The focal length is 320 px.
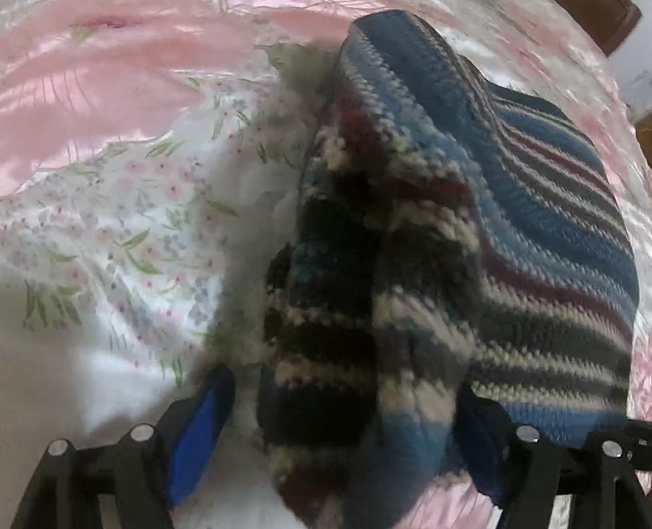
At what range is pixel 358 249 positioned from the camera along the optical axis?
0.321ft

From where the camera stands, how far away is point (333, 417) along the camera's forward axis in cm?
8.4

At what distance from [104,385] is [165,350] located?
25 mm

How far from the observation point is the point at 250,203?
0.412ft

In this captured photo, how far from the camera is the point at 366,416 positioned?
0.085m

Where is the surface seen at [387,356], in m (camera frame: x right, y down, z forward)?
(0.014, 0.022, 0.073)

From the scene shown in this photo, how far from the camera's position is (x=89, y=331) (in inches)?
3.30

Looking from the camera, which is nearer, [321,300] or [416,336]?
[416,336]

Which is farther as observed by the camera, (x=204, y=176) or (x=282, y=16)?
(x=282, y=16)

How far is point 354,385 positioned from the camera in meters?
0.087

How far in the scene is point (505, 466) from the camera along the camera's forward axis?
6.0cm

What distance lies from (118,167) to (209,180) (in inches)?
1.55

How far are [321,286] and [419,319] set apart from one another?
1.29 inches

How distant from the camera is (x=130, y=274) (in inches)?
3.80

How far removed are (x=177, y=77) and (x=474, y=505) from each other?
258mm

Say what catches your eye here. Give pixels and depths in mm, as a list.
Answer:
- flowery bedspread (86,216): 95 mm
- striped knit sweater (465,216): 80 mm

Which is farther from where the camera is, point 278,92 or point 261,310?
point 278,92

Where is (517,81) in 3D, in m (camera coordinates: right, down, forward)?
(0.220, -0.221, 0.287)
